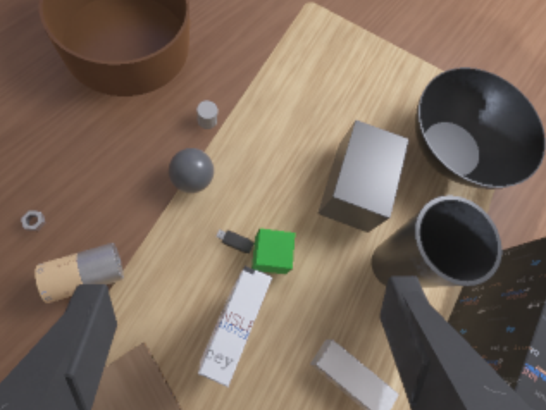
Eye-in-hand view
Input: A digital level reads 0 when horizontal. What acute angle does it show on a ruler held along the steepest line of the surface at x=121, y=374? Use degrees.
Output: 0
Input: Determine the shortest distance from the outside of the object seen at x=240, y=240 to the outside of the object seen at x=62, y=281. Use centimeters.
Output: 8.6
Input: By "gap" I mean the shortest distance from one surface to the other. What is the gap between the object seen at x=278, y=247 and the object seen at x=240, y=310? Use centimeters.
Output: 2.4
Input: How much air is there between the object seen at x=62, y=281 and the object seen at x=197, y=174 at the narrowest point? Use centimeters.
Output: 7.2
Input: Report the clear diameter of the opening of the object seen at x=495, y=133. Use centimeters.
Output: 13.0
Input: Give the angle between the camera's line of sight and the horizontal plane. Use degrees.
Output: 70
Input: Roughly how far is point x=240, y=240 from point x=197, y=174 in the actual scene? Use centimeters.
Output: 7.3
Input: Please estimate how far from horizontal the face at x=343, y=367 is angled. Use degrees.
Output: 0
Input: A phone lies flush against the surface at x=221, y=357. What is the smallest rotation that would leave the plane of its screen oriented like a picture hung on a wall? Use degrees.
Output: 90
